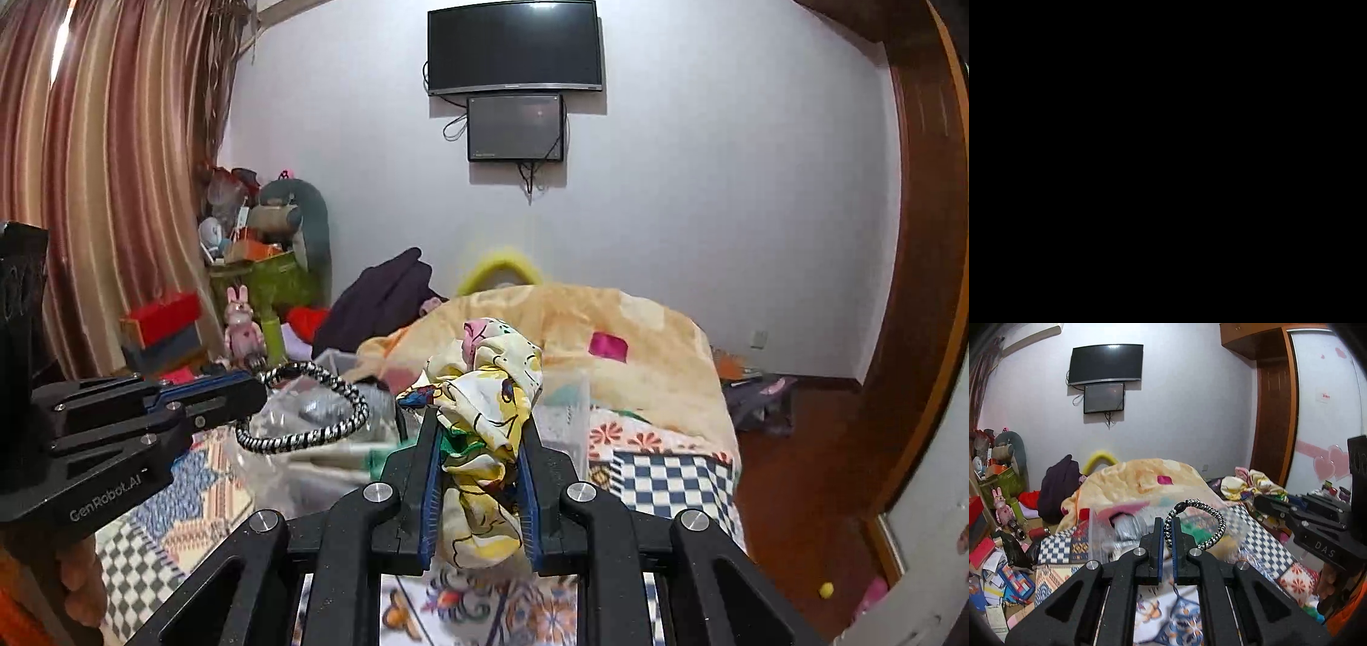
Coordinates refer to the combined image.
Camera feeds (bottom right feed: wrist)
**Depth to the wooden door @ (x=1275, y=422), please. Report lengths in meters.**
1.600 m or so.

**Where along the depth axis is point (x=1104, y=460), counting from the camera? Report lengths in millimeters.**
Close to 1472 mm.

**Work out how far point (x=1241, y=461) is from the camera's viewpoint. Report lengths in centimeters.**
Looks like 224.8 cm.

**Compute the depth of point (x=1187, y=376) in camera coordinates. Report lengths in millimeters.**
Depth: 1424 mm.

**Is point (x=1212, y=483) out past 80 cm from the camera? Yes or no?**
yes

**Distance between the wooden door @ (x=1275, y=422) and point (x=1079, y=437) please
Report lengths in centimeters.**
Roughly 240.3 cm in a straight line.

